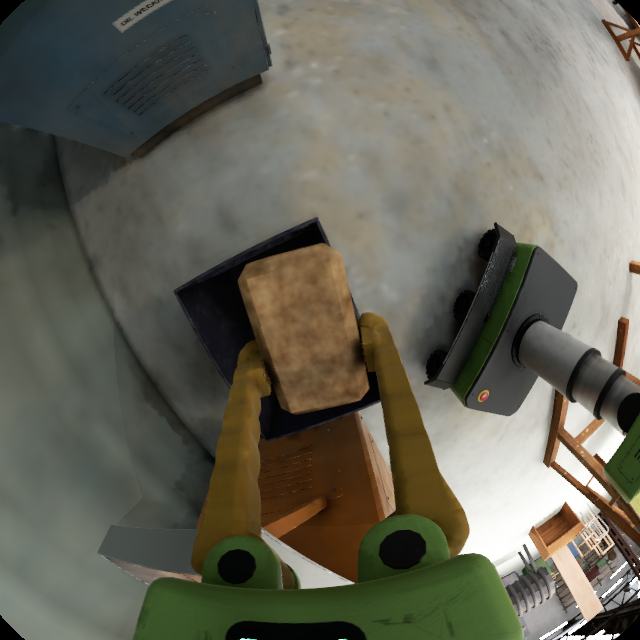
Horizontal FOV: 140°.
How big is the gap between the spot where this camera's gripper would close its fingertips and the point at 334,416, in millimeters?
492

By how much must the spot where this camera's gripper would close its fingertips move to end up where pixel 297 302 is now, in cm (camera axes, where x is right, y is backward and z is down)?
(-0.7, 4.2, -2.5)

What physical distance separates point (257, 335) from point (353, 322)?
52mm

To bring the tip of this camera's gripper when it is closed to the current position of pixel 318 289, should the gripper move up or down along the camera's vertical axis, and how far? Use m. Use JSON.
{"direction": "up", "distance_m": 0.032}

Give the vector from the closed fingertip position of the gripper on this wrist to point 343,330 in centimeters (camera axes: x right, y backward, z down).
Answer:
(1.6, 3.7, -1.1)

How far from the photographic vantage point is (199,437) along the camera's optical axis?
1.037 meters

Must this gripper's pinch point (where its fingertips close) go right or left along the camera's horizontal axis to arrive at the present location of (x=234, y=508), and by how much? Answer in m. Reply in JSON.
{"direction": "left", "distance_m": 0.019}

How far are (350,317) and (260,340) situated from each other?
0.164ft

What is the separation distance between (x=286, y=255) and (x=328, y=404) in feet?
0.287

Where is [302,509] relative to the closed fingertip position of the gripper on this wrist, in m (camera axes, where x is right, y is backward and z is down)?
(-0.031, -0.258, 0.364)

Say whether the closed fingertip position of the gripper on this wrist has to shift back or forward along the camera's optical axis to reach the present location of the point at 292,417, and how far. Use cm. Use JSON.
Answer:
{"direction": "forward", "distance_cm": 50.4}

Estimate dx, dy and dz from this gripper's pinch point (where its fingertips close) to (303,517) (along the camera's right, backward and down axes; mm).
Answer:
(-28, -243, 373)

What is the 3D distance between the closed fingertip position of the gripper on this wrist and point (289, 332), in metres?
0.041

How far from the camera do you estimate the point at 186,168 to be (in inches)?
27.90

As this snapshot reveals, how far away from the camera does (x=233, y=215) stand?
77.1 cm

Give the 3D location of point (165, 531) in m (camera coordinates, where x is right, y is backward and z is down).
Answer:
(-0.153, -0.168, 0.210)

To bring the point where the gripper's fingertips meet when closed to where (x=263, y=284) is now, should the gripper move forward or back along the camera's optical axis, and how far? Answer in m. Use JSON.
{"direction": "back", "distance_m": 0.046}

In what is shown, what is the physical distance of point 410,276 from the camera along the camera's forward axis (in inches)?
33.56

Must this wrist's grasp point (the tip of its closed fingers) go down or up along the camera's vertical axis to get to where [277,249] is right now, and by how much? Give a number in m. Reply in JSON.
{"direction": "up", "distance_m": 0.240}

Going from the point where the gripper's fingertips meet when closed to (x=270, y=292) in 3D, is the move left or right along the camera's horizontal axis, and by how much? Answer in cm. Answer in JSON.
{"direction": "left", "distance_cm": 2.0}
